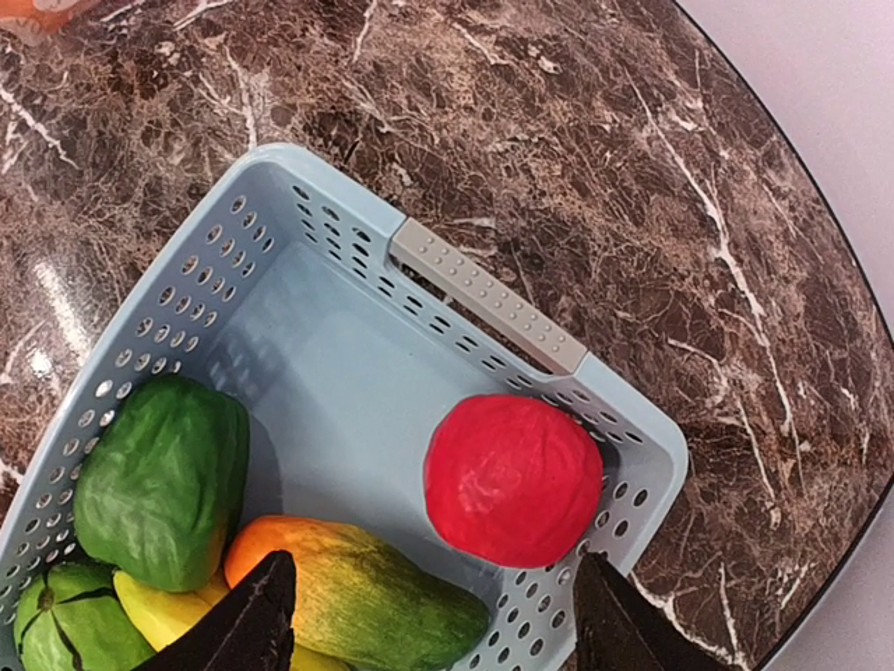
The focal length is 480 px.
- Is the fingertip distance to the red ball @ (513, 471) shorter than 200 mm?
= Yes.
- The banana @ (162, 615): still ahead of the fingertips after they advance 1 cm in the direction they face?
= Yes.
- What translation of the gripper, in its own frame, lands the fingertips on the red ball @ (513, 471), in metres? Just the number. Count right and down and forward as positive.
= [0.027, 0.027, 0.065]
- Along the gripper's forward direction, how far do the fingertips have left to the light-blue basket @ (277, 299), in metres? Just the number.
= 0.157
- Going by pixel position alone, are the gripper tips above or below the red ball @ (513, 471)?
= Below.
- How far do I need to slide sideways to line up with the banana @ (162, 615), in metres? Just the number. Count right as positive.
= -0.113
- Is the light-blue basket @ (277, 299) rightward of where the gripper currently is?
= No.
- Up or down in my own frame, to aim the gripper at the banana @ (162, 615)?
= down
